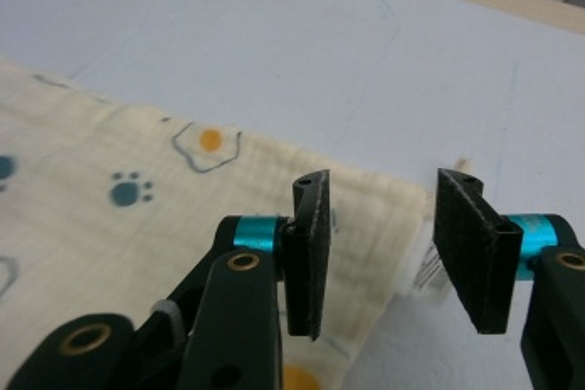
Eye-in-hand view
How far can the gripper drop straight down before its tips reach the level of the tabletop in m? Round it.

About 0.03 m.

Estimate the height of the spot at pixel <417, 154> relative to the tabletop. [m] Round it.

About 0.00 m.

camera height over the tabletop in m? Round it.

About 0.13 m.

